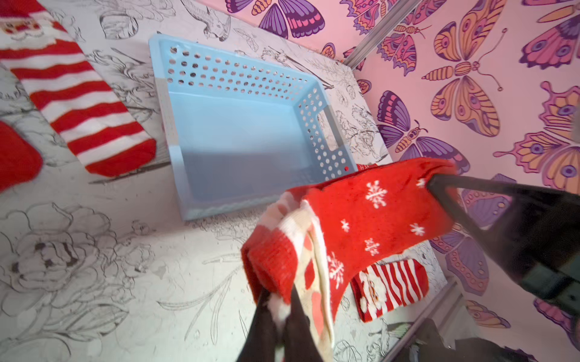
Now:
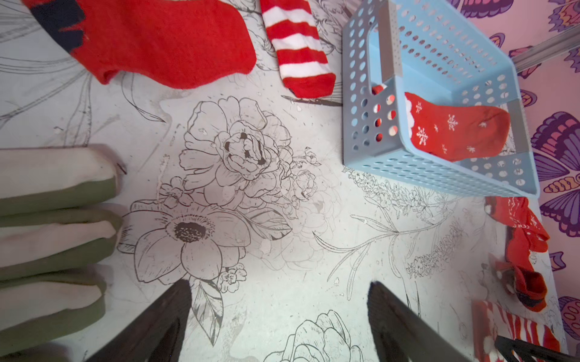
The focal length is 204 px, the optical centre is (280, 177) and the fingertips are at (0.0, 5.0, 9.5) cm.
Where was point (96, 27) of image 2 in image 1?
out of view
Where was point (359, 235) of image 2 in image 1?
[216, 276]
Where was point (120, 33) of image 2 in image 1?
out of view
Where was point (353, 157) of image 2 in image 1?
[185, 212]
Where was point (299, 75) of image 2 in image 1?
[105, 157]
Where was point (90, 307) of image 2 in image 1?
out of view
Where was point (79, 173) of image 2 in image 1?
out of view
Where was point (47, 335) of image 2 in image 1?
out of view
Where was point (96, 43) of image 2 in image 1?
out of view
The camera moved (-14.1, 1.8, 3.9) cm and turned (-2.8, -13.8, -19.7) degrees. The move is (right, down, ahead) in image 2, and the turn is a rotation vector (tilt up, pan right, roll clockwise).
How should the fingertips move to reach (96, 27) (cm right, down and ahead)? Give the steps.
Same point in image 1: out of view, so can't triangulate
Estimated depth ~ 13.4 cm
Right of the camera ~ -12.1 cm
Down from the camera ~ -9.3 cm
From the fingertips = (right, down, depth) - fingertips = (-12.1, -9.3, 13.4) - (0.0, 5.0, 9.5) = (-12.1, -14.3, 3.9) cm
Between the fingers? no
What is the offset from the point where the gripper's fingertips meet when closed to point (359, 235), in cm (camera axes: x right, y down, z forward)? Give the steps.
Same point in image 1: (216, 276)
Lens distortion: small
Without the rotation = (216, 276) rotated by (2.8, 13.8, 19.7) degrees = (242, 242)
Shift in x = 242 - 359 = -117 px
Pixels from centre = 242 - 280 = -38 px
Depth = (focal length * move right - pixels from centre * move ahead) / shift = (204 * (-14.1) - (-38) * 3.9) / (-117) = (-2876.4 - (-148.2)) / (-117) = -2728.2 / (-117) = 23.3 cm
Right of the camera ~ 9.1 cm
Down from the camera ~ 6.2 cm
From the fingertips = (right, down, depth) - fingertips = (9.1, 6.2, 23.3) - (0.0, 5.0, 9.5) = (9.1, 1.2, 13.8) cm
Between the fingers? no
